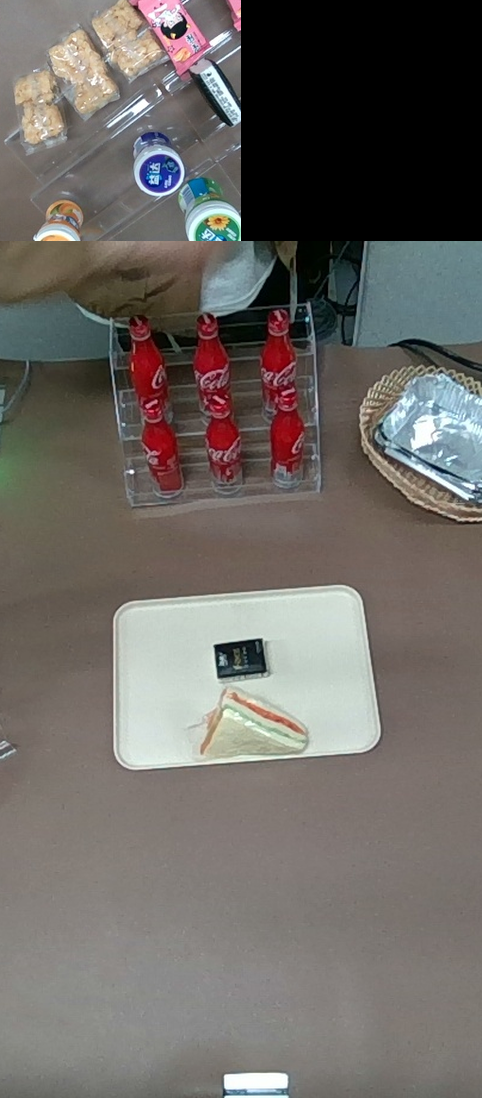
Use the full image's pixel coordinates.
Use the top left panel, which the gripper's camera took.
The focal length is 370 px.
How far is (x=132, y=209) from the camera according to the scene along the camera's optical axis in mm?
589

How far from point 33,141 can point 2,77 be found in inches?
4.49

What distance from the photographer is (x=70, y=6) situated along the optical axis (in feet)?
1.704

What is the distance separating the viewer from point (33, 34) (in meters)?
0.529

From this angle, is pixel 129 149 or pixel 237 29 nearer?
pixel 237 29

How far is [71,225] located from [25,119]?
0.543 ft

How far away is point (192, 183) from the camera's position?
41.1 cm

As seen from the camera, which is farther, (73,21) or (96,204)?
(96,204)

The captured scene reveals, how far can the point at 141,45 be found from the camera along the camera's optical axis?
0.481 meters

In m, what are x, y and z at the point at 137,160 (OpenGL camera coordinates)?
(0.019, -0.044, -0.405)

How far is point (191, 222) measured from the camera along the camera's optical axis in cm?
34.7

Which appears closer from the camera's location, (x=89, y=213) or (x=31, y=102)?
(x=31, y=102)

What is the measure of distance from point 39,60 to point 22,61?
26 mm

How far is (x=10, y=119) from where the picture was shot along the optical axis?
0.559 metres

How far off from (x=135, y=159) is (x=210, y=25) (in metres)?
0.237

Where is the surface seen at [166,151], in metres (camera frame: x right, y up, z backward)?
(0.050, -0.034, -0.395)

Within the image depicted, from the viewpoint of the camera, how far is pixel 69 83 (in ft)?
1.685

